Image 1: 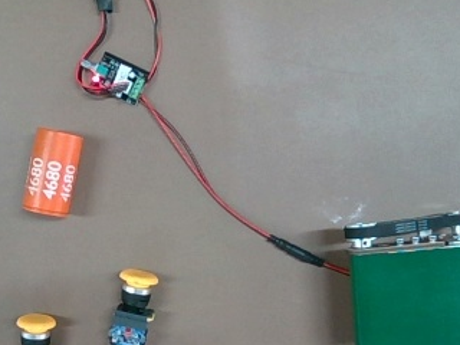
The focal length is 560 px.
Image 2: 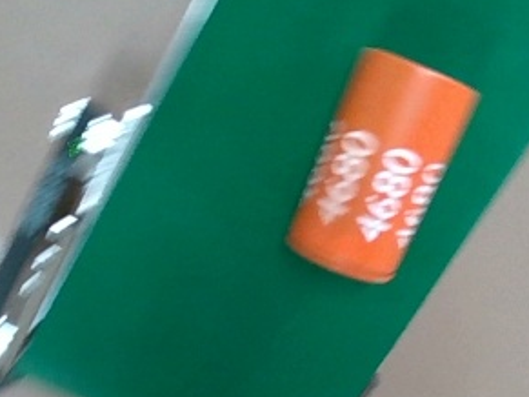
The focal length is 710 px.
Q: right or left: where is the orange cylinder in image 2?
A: Right.
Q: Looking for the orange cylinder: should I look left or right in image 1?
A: Left.
